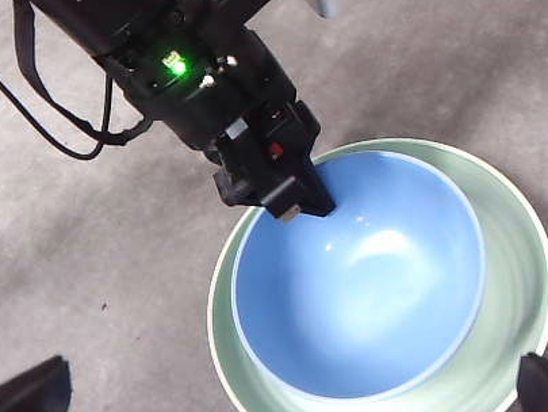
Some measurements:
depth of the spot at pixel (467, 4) approx. 46 cm
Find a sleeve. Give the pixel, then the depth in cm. not in view
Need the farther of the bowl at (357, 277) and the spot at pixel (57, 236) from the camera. the spot at pixel (57, 236)
